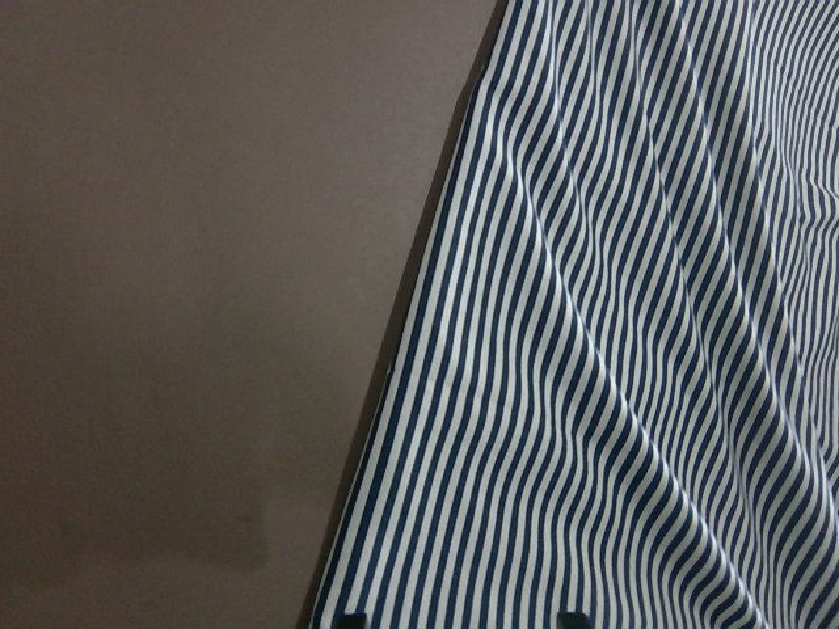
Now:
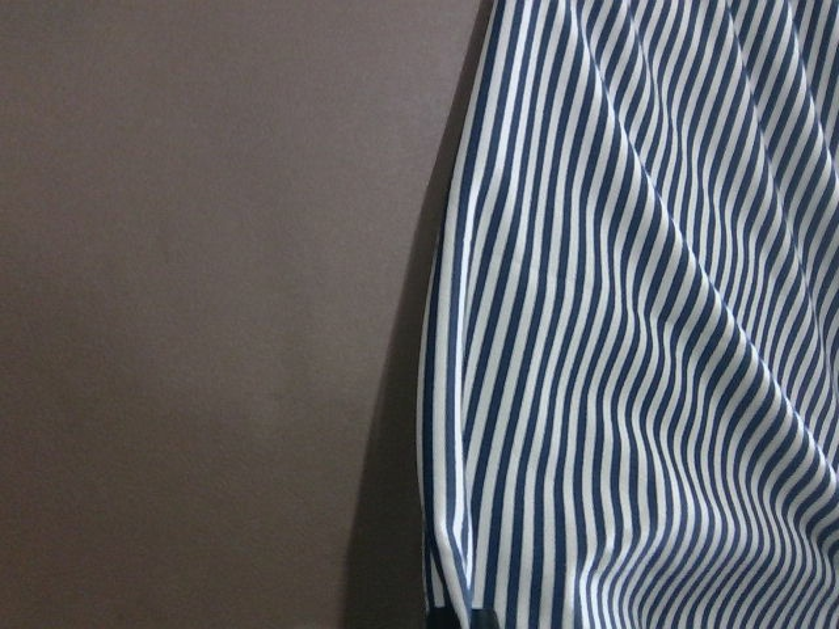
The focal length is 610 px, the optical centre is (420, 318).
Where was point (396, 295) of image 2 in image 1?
[353, 427]
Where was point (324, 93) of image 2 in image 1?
[299, 254]
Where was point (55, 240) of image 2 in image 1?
[63, 394]
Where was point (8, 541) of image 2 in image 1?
out of view
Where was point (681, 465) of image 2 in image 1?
[598, 569]
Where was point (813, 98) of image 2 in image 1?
[730, 238]
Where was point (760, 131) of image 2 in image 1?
[681, 267]
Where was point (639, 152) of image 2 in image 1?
[570, 293]
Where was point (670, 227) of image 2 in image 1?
[595, 360]
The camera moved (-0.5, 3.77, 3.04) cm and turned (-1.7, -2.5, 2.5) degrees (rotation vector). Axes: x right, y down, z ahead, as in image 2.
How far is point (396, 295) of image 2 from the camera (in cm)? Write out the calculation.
Match in image 1: (353, 427)
Lens distortion: small
Without the rotation = (353, 427) rotated by (1.7, 2.5, -2.5) degrees = (384, 410)
Shift in y = 410 − 295 = 115 px
Pixels from centre = 410 − 318 = 92 px
Depth = (focal length × move down − pixels from centre × move ahead) / shift = (610 × 3.77 − 92 × 3.04) / 115 = (2299.7 − 279.68) / 115 = 2020.02 / 115 = 17.6 cm
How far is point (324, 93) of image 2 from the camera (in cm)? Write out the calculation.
Match in image 1: (299, 254)
Lens distortion: small
Without the rotation = (299, 254) rotated by (1.7, 2.5, -2.5) degrees = (323, 241)
Shift in y = 241 − 93 = 148 px
Pixels from centre = 241 − 318 = -77 px
Depth = (focal length × move down − pixels from centre × move ahead) / shift = (610 × 3.77 − (-77) × 3.04) / 148 = (2299.7 − (-234.08)) / 148 = 2533.78 / 148 = 17.1 cm
